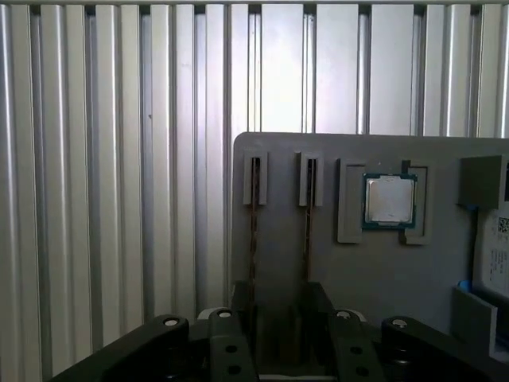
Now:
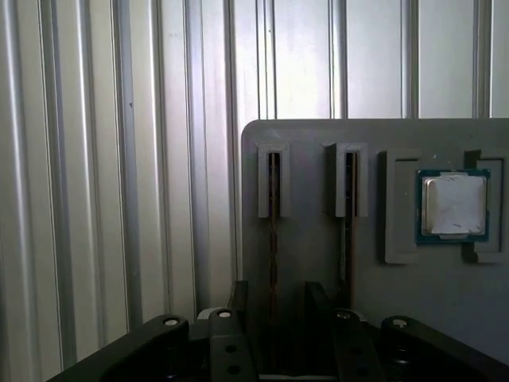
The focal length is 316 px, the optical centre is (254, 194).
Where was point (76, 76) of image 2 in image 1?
[109, 94]
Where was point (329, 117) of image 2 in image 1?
[301, 131]
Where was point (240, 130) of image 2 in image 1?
[233, 140]
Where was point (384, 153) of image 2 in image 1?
[339, 160]
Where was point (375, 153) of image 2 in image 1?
[334, 159]
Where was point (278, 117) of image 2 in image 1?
[262, 129]
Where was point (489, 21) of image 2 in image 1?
[424, 61]
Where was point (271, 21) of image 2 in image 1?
[259, 56]
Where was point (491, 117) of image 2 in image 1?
[425, 134]
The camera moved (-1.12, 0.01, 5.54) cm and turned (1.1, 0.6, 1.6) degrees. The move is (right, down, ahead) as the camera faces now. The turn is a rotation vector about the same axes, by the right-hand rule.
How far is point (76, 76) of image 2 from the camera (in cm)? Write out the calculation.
Same point in image 1: (109, 94)
Lens distortion: small
With the camera's turn undone = (109, 94) rotated by (-1.1, -0.6, -1.6) degrees = (103, 104)
Disparity in y = 104 - 76 = 28 px
Pixels from centre = 104 - 194 = -90 px
Depth = (focal length · move down - pixels from centre · move ahead) / disparity = (316 · 0.01 - (-90) · 5.54) / 28 = (3.16 - (-498.6)) / 28 = 501.76 / 28 = 17.9 cm
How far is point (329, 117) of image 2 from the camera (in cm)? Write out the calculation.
Same point in image 1: (301, 131)
Lens distortion: small
With the camera's turn undone = (301, 131) rotated by (-1.1, -0.6, -1.6) degrees = (296, 136)
Disparity in x = 296 - 329 = -33 px
Pixels from centre = 296 - 254 = 42 px
Depth = (focal length · move right - pixels from centre · move ahead) / disparity = (316 · (-1.12) - 42 · 5.54) / (-33) = (-353.92 - 232.68) / (-33) = -586.6 / (-33) = 17.8 cm
